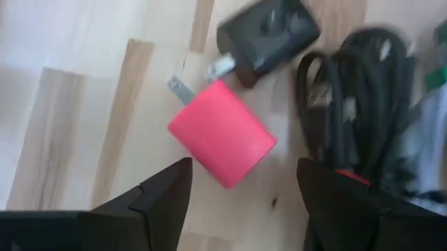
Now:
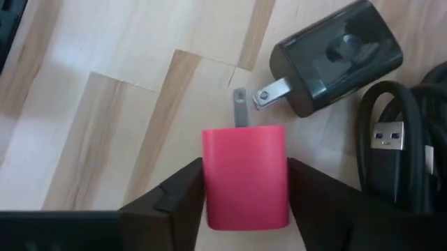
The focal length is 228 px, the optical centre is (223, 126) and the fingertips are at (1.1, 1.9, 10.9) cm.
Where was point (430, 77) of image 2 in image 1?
[346, 44]
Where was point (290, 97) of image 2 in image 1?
[237, 73]
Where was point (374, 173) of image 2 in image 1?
[312, 126]
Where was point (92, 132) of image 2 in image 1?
[53, 128]
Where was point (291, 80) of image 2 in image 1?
[234, 55]
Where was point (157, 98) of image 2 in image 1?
[116, 87]
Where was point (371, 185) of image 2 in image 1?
[311, 138]
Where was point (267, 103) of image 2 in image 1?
[217, 76]
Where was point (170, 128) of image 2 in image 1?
[133, 114]
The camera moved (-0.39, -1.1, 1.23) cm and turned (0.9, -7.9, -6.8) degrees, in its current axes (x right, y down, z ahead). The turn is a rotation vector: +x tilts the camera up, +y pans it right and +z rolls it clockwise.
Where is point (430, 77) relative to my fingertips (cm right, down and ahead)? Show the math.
Same point in image 1: (346, 44)
Lens distortion: small
Without the rotation = (346, 44) rotated by (-0.9, 7.9, 6.8) degrees = (399, 59)
Parallax in x = 399 - 430 = -31 px
Pixels from centre = 399 - 223 = 176 px
Depth = (focal length * move right - pixels from centre * move ahead) / parallax = (228 * (-0.39) - 176 * 1.23) / (-31) = (-88.92 - 216.48) / (-31) = -305.4 / (-31) = 9.9 cm
Right of the camera ~ 9.2 cm
Down from the camera ~ -2.2 cm
Offset = (right, down, depth) - fingertips = (9.2, -2.2, 9.9) - (1.1, 1.9, 10.9) = (8.1, -4.1, -1.0) cm
Is that point where the fingertips would close? no
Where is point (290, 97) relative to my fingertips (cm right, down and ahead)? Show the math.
Same point in image 1: (237, 73)
Lens distortion: small, but the shift is too small to rely on once the turn is undone
Estimated depth ~ 10.5 cm
Right of the camera = (x - centre x) * depth / focal length = (290 - 223) * 10.5 / 228 = 3.1 cm
Down from the camera = (y - centre y) * depth / focal length = (97 - 126) * 10.5 / 228 = -1.3 cm
Offset = (right, down, depth) - fingertips = (3.1, -1.3, 10.5) - (1.1, 1.9, 10.9) = (2.0, -3.2, -0.4) cm
Is that point where the fingertips would close? no
